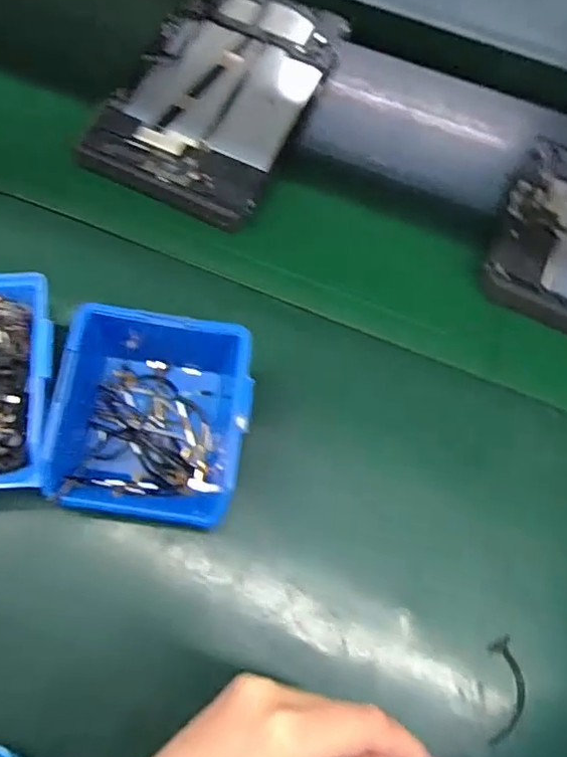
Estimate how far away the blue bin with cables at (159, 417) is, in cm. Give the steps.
Edge pixels: (161, 313), (130, 519)
Physical size ≈ 13.9 cm
Size in pixels = sqrt((161 - 130)^2 + (519 - 313)^2) = 208 px
Focal length ≈ 600 px
Distance from the camera = focal length * physical size / size in pixels = 600 * 13.9 / 208 = 40.1 cm
